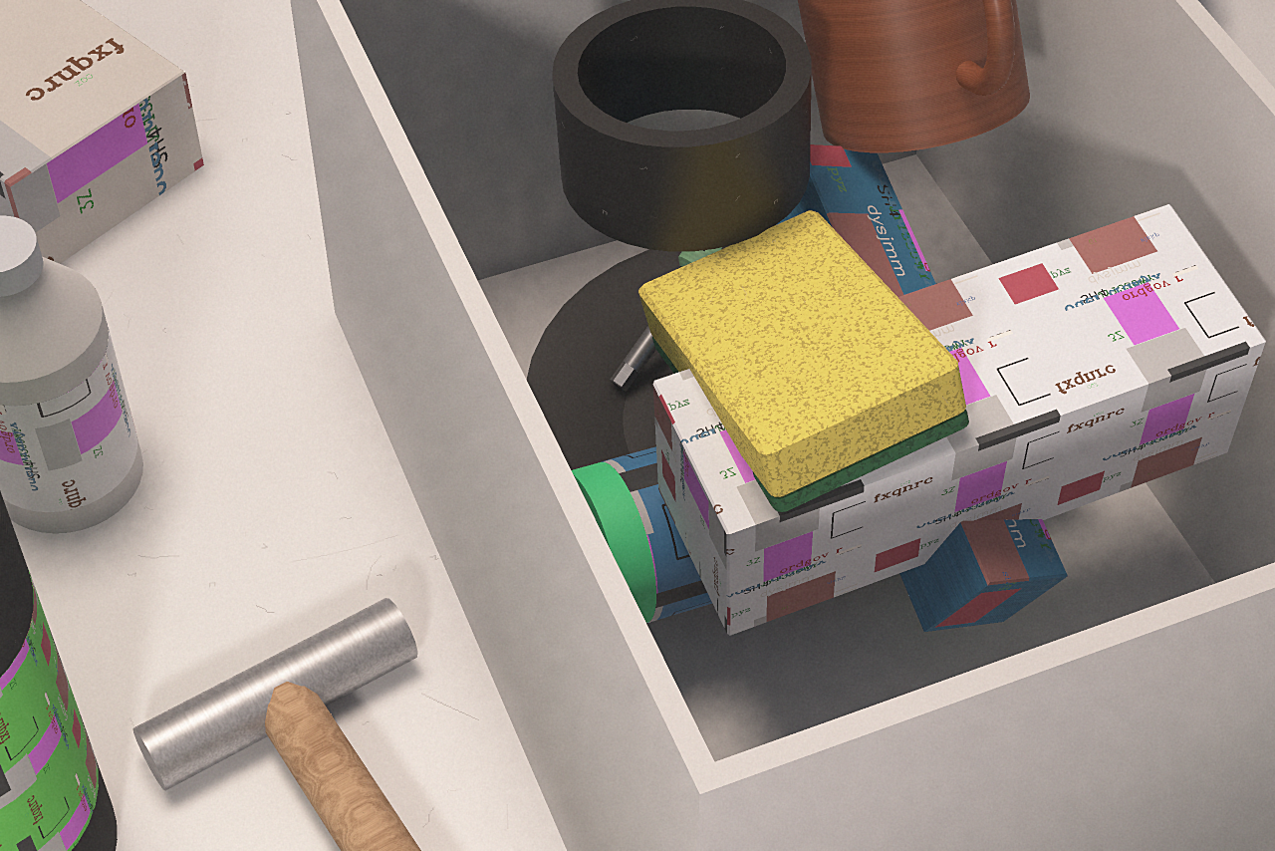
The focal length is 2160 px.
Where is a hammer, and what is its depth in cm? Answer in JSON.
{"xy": [297, 724], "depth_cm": 82.0}
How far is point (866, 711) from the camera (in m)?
0.601
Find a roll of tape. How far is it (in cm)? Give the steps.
Position in the image: (683, 167)
Endpoints: (557, 126), (810, 126)
Span in pixels = 810 - 557 = 253 px
True span ~ 9.1 cm
Depth = focal length * true span / span in pixels = 2160 * 9.1 / 253 = 77.7 cm
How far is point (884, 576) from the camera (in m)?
0.785
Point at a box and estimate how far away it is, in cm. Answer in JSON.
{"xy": [1043, 436], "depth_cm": 74.7}
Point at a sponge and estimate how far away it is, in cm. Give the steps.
Position in the image: (805, 359)
Endpoints: (709, 400), (907, 308)
Span in pixels = sqrt((907 - 709)**2 + (400 - 308)**2) = 218 px
True span ~ 7.5 cm
Depth = focal length * true span / span in pixels = 2160 * 7.5 / 218 = 74.3 cm
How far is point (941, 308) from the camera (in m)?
0.767
